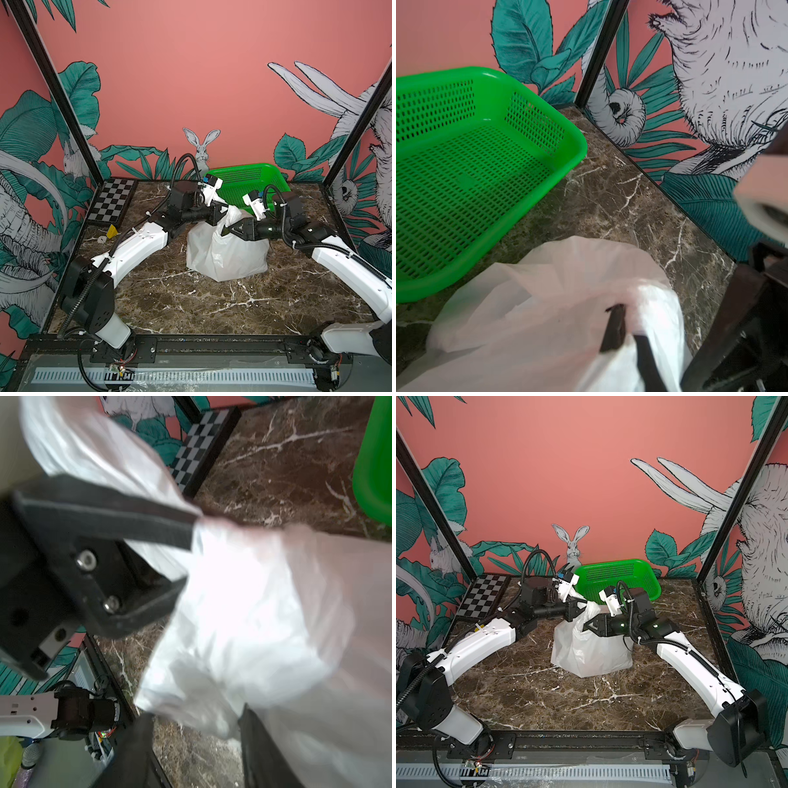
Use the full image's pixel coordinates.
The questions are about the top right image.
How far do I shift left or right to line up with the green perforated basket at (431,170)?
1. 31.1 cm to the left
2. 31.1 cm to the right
1
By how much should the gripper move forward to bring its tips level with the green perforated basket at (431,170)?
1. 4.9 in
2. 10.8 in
2
